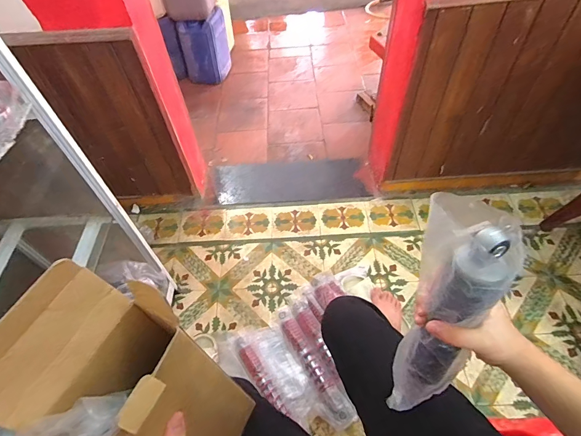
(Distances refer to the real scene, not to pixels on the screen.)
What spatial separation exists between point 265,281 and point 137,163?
2.242 feet

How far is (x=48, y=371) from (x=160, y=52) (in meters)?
1.111

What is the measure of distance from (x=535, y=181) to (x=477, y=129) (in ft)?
1.331

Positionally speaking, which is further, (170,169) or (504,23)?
(170,169)

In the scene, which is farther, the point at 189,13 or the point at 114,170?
the point at 189,13

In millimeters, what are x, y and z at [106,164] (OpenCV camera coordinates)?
(-714, -206, 1300)

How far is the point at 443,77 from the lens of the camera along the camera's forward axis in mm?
1086

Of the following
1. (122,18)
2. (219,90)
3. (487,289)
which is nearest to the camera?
(487,289)

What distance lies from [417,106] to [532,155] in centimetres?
59.6

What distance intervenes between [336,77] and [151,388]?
7.203 feet

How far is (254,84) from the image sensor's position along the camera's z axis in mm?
2151

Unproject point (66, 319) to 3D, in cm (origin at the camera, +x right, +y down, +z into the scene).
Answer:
(-17.4, 7.8, 26.1)

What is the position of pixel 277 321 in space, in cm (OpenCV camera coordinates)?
(-4.7, 35.1, 118.1)

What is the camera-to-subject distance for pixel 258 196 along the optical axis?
59.93 inches

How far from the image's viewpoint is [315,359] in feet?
3.573

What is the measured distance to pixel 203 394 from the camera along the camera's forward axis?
1.197ft

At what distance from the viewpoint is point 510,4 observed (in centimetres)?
90.4

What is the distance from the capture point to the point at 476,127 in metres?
1.269

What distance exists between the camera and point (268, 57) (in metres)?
2.316

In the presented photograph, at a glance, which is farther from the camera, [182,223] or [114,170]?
[182,223]

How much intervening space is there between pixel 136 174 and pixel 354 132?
1.071 meters

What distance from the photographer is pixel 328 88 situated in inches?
82.80

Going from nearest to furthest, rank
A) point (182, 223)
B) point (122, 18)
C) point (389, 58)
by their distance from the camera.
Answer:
point (122, 18) → point (389, 58) → point (182, 223)
